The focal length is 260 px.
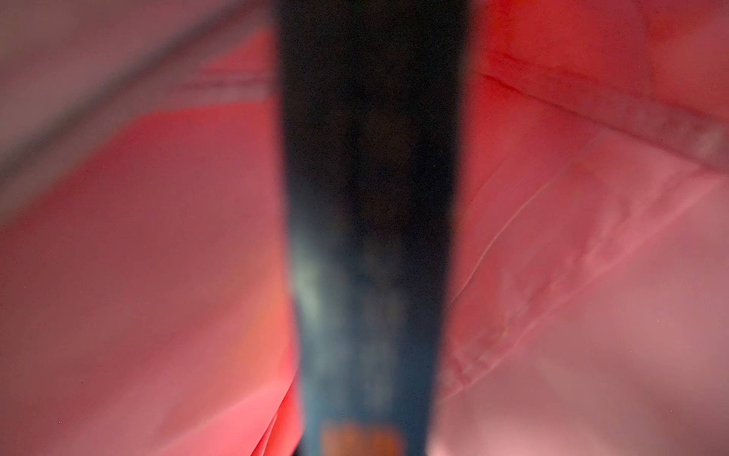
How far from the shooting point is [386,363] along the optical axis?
0.13 m

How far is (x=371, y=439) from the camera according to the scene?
0.404 ft

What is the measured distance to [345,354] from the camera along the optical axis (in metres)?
0.13
